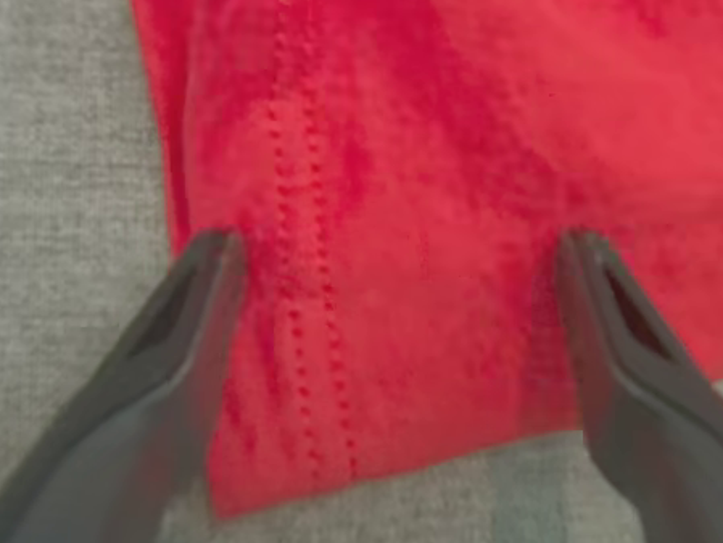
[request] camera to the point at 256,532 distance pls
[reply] Approx. 10 centimeters.
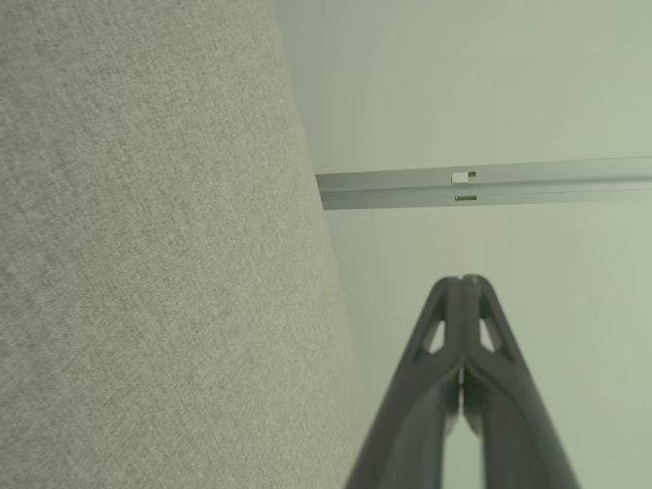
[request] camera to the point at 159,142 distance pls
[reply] Approx. 24 centimeters.
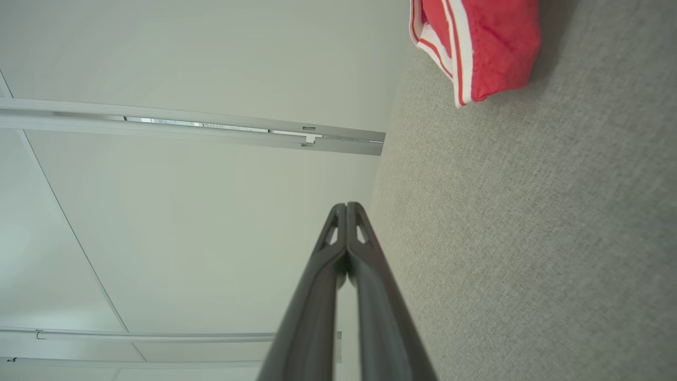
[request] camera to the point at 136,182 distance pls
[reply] Approx. 71 centimeters.
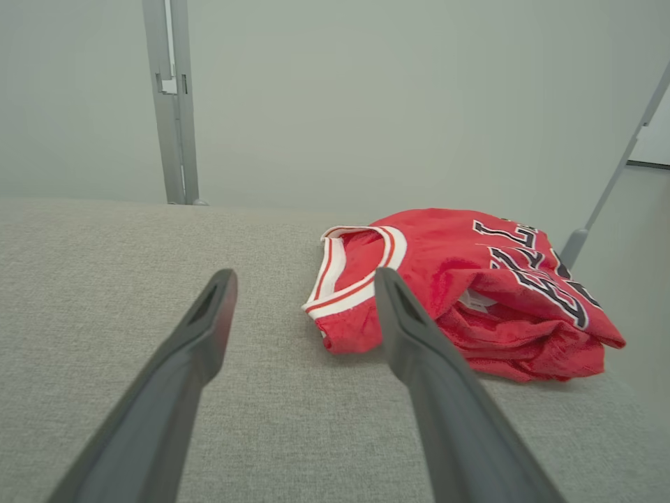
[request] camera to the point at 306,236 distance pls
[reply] Approx. 41 centimeters.
